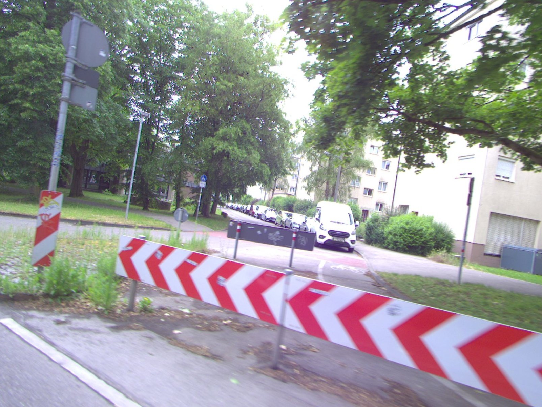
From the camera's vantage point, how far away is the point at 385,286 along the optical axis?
320 inches

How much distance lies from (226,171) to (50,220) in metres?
16.5

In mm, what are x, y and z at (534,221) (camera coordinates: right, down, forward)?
(16261, 1068, 19828)

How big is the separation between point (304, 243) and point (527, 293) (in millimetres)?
6122

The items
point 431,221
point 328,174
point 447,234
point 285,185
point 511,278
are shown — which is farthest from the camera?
point 285,185

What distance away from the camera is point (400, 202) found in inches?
1051

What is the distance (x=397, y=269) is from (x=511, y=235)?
12.7m

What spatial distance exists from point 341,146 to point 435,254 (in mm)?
9272

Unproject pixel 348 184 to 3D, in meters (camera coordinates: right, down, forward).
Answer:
(10.65, -2.46, 45.55)

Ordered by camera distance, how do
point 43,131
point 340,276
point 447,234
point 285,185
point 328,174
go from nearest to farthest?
1. point 340,276
2. point 43,131
3. point 447,234
4. point 328,174
5. point 285,185

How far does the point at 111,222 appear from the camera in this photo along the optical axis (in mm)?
14354

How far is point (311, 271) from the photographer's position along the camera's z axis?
30.1ft

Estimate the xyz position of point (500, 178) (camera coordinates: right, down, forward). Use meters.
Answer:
(13.68, -1.43, 19.28)

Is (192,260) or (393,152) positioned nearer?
(192,260)

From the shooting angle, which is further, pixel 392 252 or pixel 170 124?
pixel 170 124

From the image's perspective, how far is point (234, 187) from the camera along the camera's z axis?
22.9 m

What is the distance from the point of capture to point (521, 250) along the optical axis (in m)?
18.1

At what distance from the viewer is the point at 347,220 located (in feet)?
58.2

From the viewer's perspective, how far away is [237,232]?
956cm

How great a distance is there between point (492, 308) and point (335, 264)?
17.7 ft

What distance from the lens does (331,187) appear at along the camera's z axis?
37.3m

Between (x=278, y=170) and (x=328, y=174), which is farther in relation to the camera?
(x=328, y=174)

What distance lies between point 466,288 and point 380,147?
5305 mm
